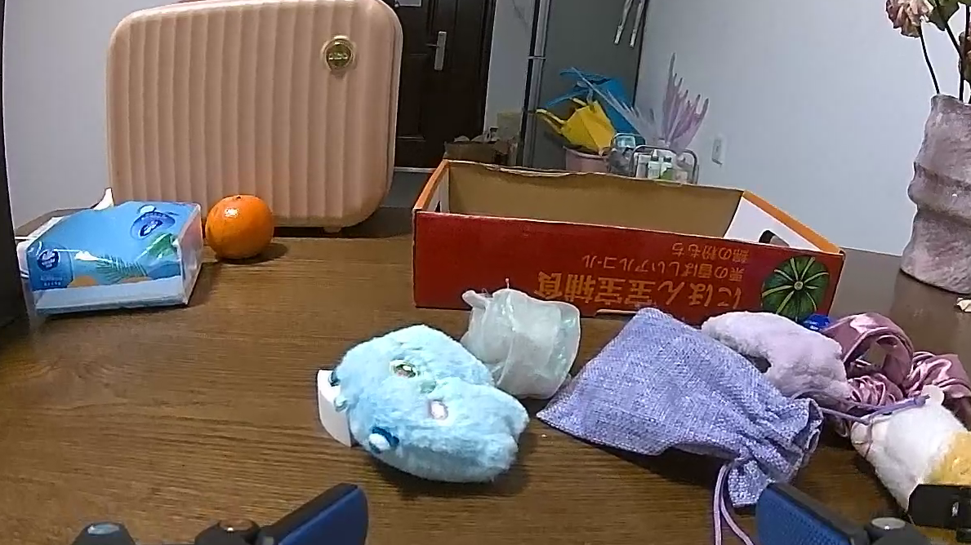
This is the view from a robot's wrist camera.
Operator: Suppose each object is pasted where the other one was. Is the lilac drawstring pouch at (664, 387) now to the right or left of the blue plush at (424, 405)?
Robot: left
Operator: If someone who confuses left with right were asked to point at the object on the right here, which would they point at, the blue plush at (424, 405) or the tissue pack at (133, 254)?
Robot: the tissue pack
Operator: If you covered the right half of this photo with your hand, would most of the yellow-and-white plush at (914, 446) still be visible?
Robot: no
